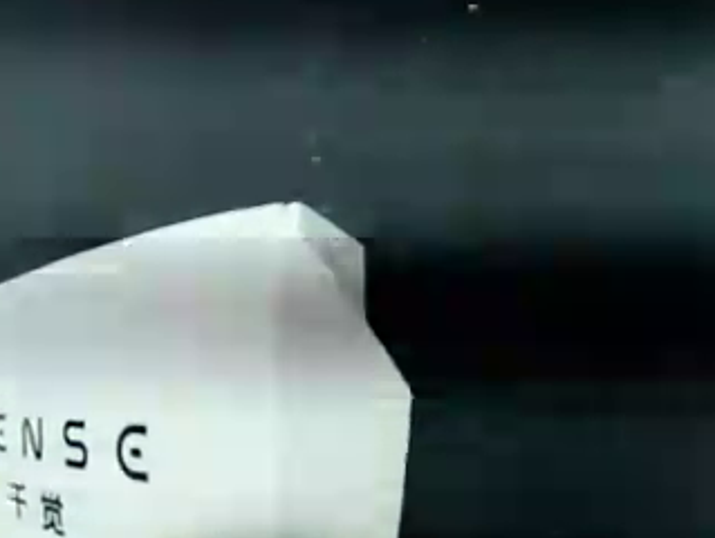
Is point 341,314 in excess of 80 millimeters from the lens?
yes
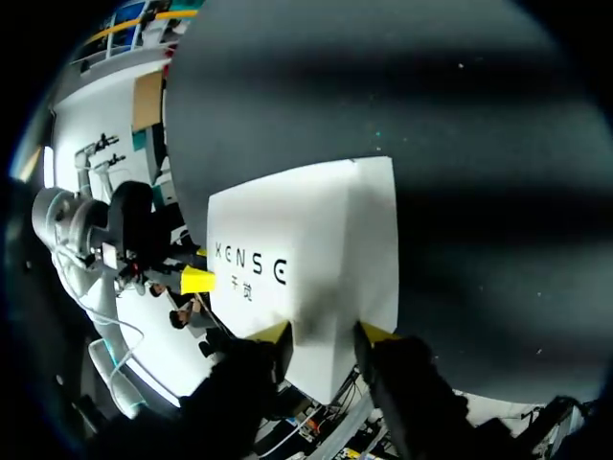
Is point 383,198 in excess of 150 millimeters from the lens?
no
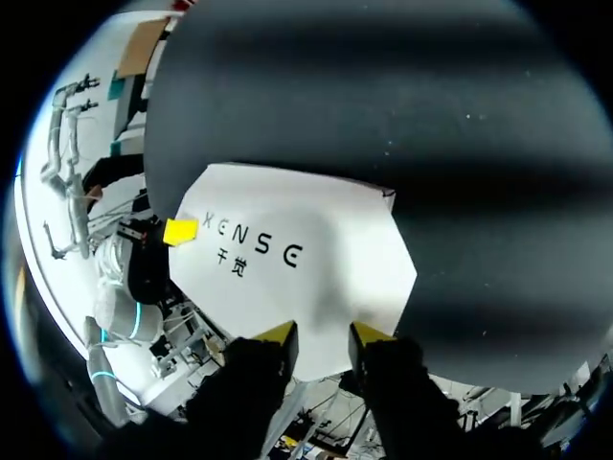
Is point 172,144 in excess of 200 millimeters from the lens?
yes
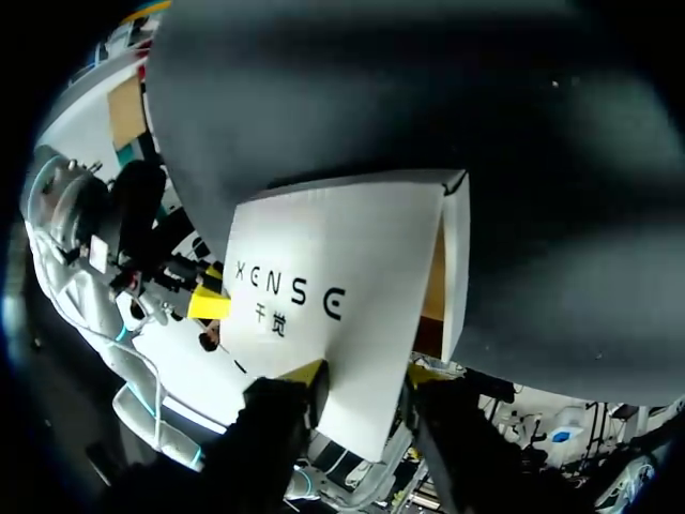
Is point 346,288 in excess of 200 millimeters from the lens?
no
